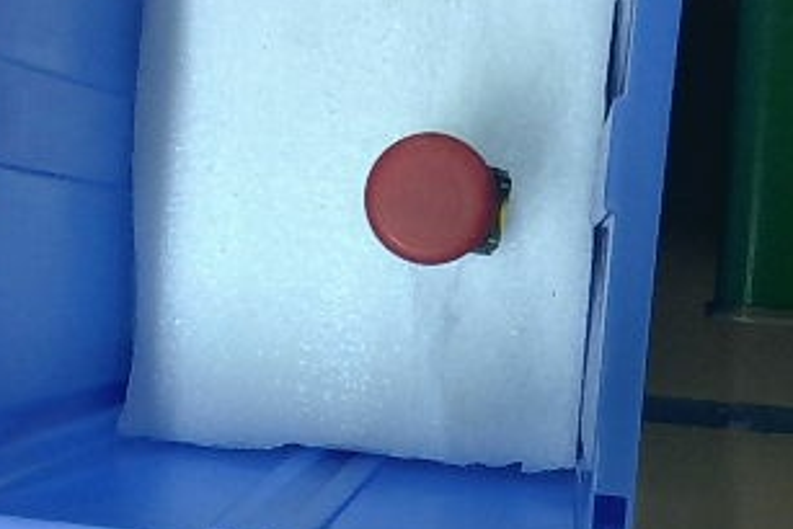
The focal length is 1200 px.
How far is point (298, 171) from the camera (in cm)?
42.7
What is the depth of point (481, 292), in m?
0.422
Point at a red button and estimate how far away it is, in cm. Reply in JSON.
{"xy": [432, 189], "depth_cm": 34.4}
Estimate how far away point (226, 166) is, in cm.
42.9
